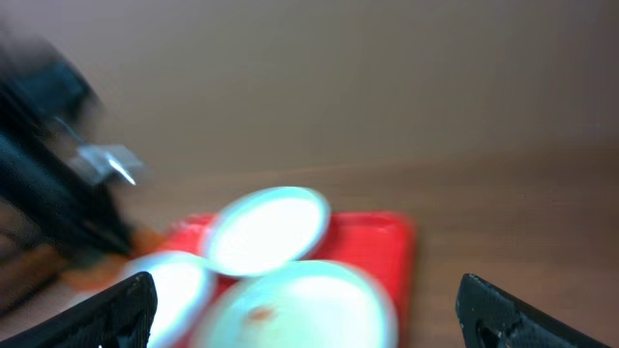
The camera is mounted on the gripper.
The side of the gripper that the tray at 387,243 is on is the right.
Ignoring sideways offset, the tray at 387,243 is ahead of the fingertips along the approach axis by 24 cm.
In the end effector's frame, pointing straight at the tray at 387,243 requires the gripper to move down.
